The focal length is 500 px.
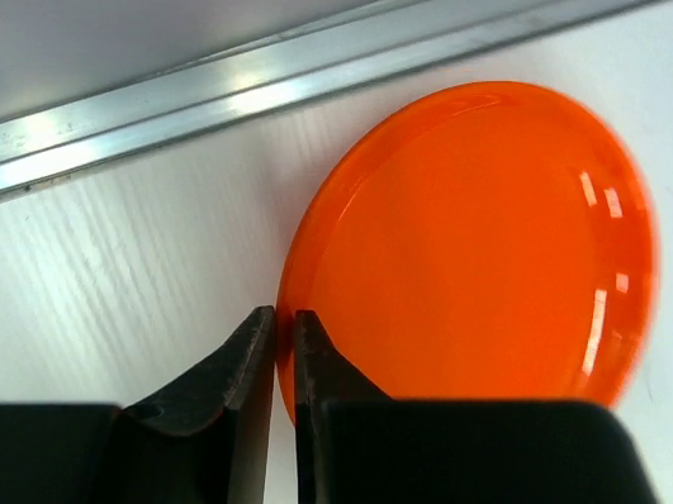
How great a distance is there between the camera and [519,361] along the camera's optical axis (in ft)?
0.641

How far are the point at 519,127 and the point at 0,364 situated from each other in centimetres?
20.4

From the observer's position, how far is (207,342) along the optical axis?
0.183 m

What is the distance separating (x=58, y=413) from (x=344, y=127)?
0.161 m

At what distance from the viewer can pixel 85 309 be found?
173 millimetres

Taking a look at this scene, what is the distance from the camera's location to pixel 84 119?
0.559 ft

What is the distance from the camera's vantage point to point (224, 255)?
0.180m

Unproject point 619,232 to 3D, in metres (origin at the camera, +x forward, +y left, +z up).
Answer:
(0.194, -0.107, 0.007)

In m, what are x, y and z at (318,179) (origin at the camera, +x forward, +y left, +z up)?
(0.181, 0.007, 0.027)

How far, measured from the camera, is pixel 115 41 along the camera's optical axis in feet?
0.519

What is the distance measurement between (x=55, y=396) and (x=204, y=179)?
9.8 cm

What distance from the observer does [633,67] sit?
200mm

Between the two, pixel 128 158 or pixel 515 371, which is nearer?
pixel 128 158

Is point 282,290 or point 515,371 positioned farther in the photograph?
point 515,371

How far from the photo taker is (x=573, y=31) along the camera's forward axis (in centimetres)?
19.4

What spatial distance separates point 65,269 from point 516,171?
0.166m

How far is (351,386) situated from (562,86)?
163 millimetres

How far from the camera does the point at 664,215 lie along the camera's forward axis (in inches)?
8.30

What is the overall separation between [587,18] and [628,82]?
0.097 ft

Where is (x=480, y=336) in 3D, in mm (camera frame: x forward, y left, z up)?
(190, -54, -32)
